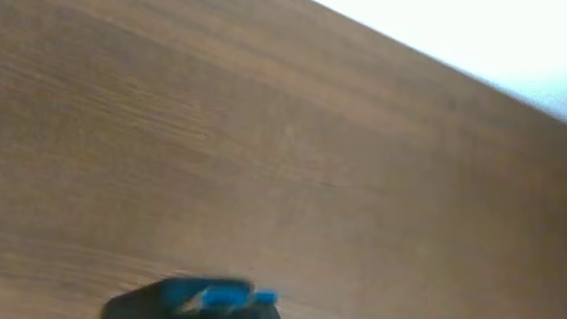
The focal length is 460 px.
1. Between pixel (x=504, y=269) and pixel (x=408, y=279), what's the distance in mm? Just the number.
169
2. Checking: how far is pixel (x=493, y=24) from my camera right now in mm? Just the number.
612
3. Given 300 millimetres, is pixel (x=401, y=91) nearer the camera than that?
No.
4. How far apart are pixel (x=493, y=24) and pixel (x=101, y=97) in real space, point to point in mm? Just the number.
498
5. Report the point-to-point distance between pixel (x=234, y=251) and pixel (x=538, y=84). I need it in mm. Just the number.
539
